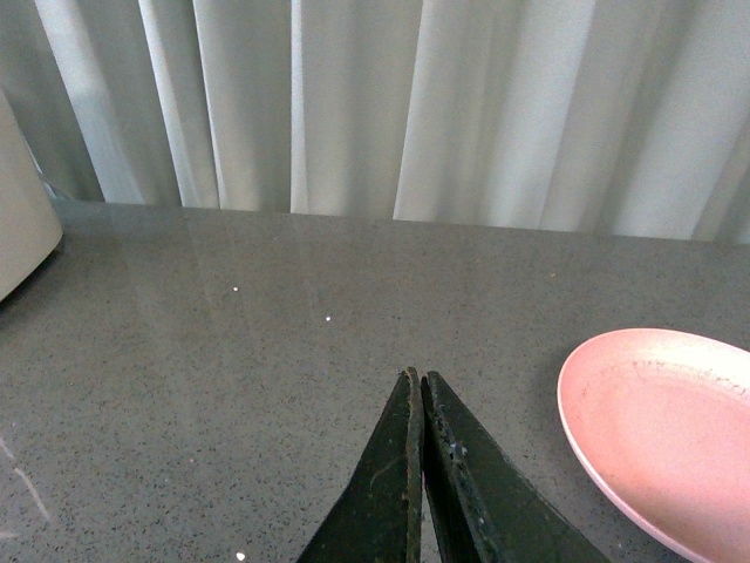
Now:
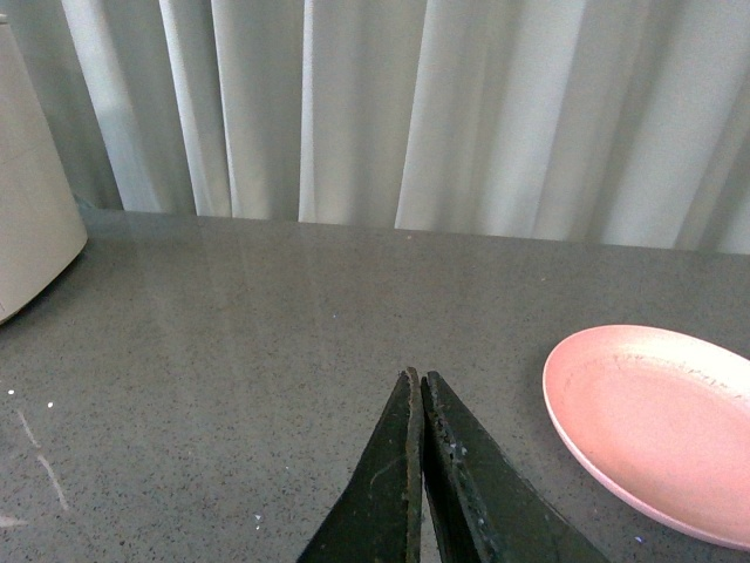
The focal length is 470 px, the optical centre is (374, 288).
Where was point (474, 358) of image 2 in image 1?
[480, 365]
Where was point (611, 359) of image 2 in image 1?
[629, 366]
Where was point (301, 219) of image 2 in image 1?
[293, 210]
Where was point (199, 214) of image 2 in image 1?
[185, 205]
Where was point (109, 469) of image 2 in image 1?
[75, 501]
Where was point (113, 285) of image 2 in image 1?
[89, 285]
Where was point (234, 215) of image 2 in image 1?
[222, 206]
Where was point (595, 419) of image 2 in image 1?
[616, 436]
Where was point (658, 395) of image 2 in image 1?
[683, 408]
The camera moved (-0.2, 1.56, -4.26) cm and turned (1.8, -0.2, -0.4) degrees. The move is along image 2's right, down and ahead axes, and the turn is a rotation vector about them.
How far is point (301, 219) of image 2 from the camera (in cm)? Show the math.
In image 1: (293, 210)
Lens distortion: small
Without the rotation = (293, 210) rotated by (-1.8, 0.2, 0.4) degrees = (296, 225)
Shift in y = 225 − 219 = 6 px, too small to triangulate
Depth by eye ≈ 76.4 cm
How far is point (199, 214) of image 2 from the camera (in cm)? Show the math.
In image 1: (185, 205)
Lens distortion: small
Without the rotation = (185, 205) rotated by (-1.8, 0.2, 0.4) degrees = (188, 219)
Shift in x = 188 − 199 = -11 px
Pixels from centre = 188 − 374 = -186 px
Depth = (focal length × move right − pixels from centre × move ahead) ÷ shift = (470 × (-0.2) − (-186) × (-4.26)) ÷ (-11) = (-94 − 792.36) ÷ (-11) = -886.36 ÷ (-11) = 80.6 cm
